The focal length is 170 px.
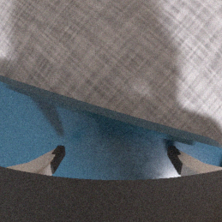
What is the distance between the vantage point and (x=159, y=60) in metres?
0.12

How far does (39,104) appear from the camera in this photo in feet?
0.47

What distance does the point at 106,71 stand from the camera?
5.18 inches

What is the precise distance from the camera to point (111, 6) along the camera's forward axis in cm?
11.9

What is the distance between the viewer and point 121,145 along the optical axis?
0.459 ft

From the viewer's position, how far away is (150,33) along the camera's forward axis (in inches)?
4.70

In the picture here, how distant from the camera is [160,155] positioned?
0.449 feet

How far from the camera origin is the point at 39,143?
15.3 cm

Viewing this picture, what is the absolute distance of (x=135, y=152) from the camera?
139 millimetres

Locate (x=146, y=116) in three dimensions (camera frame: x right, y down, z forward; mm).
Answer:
(29, 4, 135)
